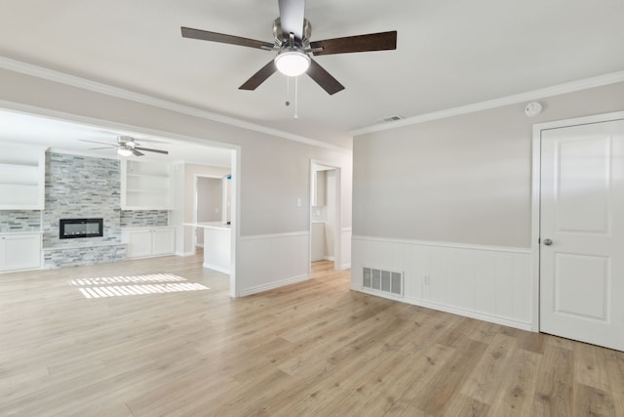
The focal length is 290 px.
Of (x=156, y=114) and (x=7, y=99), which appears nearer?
(x=7, y=99)

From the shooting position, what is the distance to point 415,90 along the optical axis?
3.11 metres

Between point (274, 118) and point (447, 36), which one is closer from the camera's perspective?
point (447, 36)

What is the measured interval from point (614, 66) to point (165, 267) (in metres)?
7.44

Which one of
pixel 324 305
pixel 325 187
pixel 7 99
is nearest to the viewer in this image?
pixel 7 99

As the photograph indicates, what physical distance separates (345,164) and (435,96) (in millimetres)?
3025

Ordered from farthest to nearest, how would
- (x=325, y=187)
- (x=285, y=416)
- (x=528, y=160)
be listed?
(x=325, y=187) → (x=528, y=160) → (x=285, y=416)

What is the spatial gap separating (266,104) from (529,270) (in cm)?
357

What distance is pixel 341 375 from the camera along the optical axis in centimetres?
228

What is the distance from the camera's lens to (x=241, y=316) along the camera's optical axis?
11.4 ft

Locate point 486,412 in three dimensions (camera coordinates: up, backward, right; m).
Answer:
(-1.35, -1.89, 1.15)

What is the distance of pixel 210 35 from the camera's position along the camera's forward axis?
1.66m

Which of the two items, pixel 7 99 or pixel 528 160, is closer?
pixel 7 99

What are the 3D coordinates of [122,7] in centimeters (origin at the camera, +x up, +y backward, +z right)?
(130, -185, -123)

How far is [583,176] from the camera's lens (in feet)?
9.39

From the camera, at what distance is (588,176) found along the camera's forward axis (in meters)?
2.84

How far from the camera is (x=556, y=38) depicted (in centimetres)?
213

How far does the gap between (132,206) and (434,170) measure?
716 centimetres

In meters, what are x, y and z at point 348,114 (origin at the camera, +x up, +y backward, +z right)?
(1.28, -3.91, 0.50)

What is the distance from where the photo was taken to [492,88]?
303 cm

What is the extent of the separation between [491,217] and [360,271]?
2.05 metres

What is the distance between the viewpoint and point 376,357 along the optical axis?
2.56m

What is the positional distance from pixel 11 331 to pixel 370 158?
4.84 metres
